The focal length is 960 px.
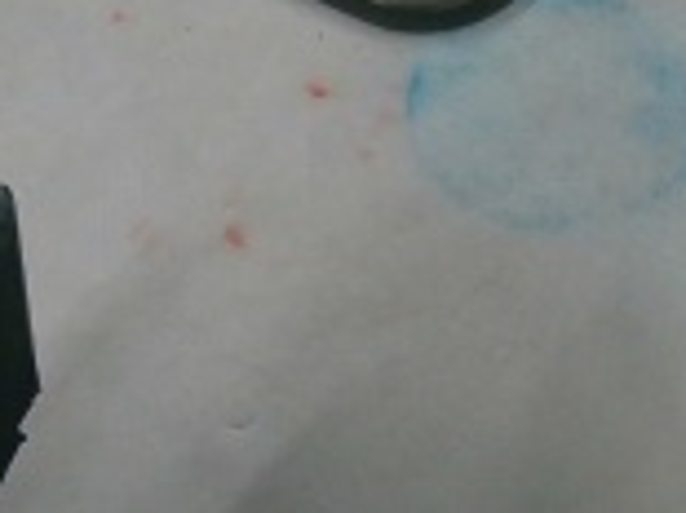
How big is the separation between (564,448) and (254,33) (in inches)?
3.42

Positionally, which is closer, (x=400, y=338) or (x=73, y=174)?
(x=400, y=338)

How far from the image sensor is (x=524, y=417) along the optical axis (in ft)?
0.40

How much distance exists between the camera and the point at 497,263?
0.14m

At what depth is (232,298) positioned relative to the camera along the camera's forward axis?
5.39 inches

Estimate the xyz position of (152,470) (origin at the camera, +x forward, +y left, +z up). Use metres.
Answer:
(0.125, 0.025, -0.028)

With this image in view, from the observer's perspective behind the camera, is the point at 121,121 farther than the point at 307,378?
Yes

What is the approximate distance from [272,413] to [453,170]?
46 mm

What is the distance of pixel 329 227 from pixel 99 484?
49 millimetres

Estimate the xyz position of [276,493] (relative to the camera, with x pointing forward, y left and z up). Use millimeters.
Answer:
(121, 9, -30)

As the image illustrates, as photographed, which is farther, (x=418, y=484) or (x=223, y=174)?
(x=223, y=174)

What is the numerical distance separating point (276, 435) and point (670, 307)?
0.06m

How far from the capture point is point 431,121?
0.489ft

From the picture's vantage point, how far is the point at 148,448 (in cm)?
12.6

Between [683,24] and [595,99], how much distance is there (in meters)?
0.02

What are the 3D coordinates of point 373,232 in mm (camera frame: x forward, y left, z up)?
(140, -4, 3)

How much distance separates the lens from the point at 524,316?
0.426 feet

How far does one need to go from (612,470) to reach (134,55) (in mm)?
103

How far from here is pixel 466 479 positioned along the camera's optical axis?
0.391ft

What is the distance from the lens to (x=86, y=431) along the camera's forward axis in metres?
0.13

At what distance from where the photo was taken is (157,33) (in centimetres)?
16.7
